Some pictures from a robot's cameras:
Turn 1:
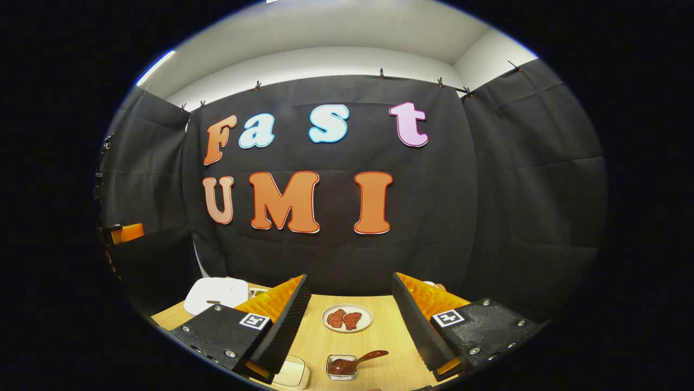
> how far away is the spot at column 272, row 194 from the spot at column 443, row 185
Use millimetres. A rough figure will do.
781 mm.
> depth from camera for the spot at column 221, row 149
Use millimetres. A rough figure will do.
726 mm.
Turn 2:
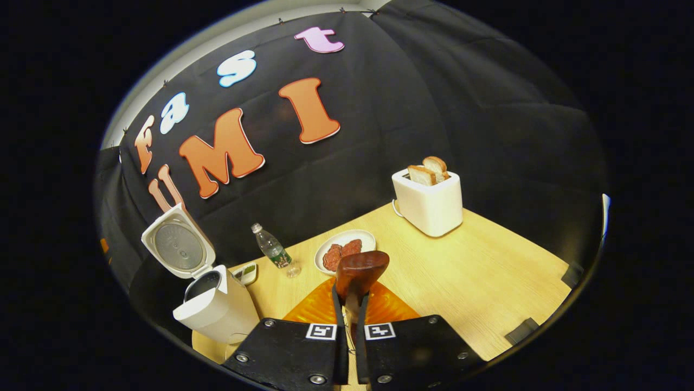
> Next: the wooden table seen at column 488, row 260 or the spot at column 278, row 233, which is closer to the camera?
The wooden table seen at column 488, row 260.
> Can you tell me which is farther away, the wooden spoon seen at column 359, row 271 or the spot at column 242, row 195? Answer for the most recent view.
The spot at column 242, row 195.
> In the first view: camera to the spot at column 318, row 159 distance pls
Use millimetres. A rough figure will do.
724 mm.
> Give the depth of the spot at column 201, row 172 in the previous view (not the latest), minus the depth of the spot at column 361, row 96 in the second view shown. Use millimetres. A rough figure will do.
178 mm.
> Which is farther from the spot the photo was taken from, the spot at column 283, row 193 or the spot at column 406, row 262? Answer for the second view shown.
The spot at column 283, row 193.
